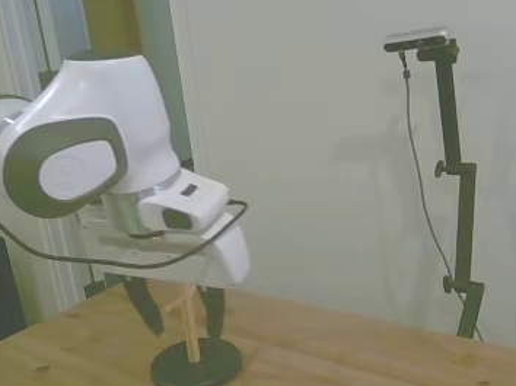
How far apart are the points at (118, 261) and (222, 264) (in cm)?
13.6
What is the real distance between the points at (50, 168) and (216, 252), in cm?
18.4
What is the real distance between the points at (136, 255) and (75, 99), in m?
0.201
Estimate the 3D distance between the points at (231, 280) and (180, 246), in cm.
6.4
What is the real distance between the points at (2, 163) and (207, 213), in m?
0.188
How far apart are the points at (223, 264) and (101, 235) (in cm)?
15.5
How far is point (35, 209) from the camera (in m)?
0.492
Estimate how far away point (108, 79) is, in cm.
50.7
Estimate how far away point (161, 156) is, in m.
0.560
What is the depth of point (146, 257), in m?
0.626
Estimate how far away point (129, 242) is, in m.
0.631
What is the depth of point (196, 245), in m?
0.589
